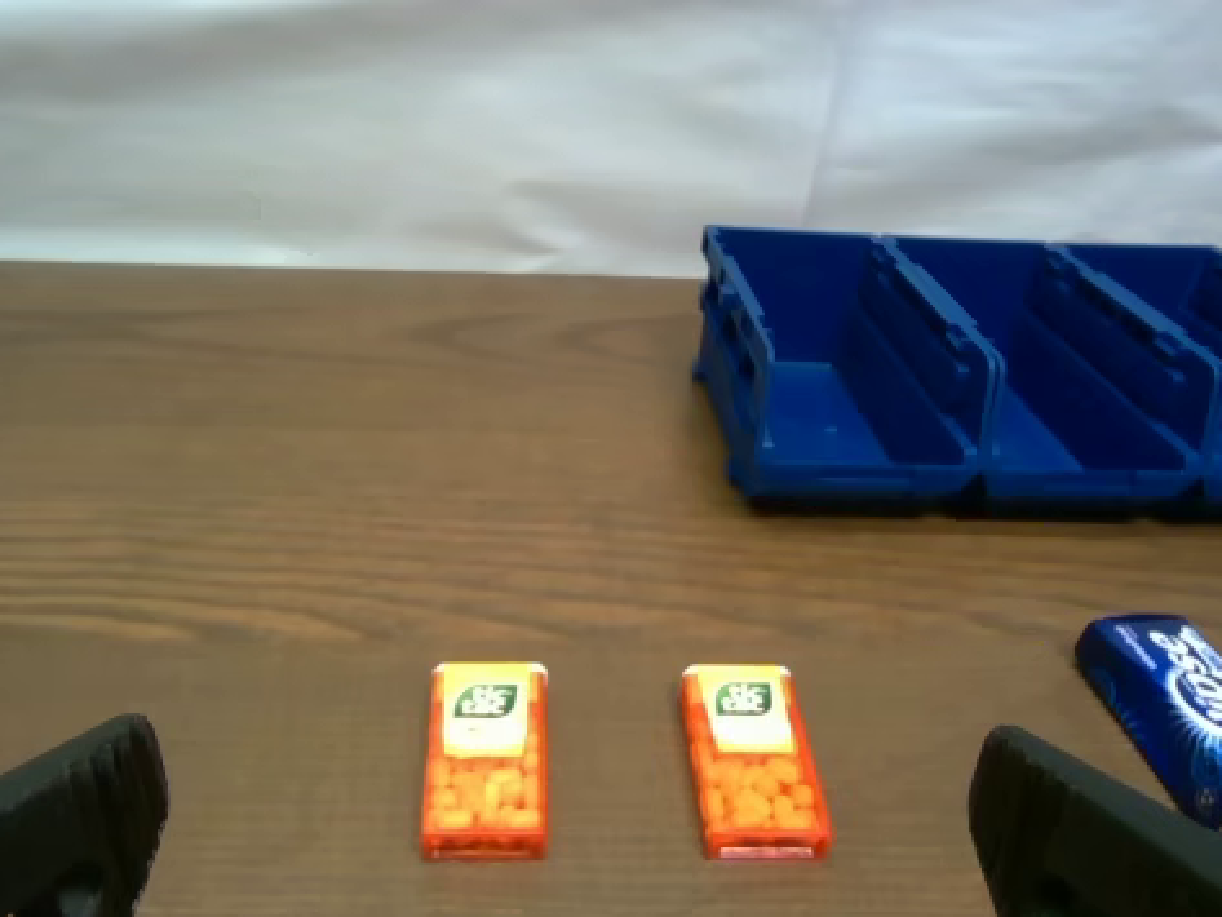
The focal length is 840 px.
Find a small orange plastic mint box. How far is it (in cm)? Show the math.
Position in the image: (484, 758)
Opposite edges: (484, 662), (484, 858)
Apparent span = 858 − 662 = 196 px
Actual span ≈ 6.2 cm
Distance from the camera = focal length × actual span ÷ apparent span = 840 × 6.2 ÷ 196 = 26.6 cm
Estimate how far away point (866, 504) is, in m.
0.38
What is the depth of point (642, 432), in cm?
43.5
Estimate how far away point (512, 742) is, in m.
0.26
